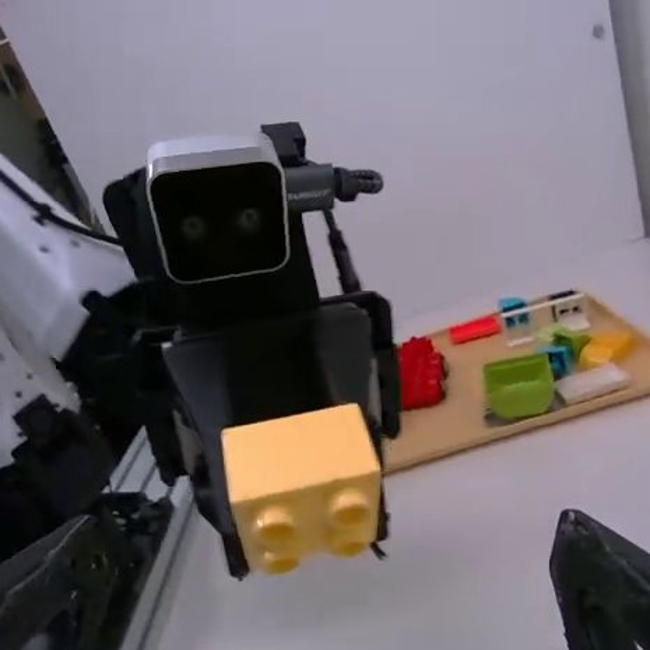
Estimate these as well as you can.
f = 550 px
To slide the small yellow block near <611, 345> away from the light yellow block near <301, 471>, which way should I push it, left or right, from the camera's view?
Right.

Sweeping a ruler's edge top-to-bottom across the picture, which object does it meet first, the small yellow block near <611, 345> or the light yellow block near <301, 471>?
The small yellow block.

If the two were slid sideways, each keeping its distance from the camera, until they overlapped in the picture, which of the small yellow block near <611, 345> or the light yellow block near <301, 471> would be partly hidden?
The small yellow block.

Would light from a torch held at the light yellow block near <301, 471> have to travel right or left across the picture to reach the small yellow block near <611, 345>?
Right.

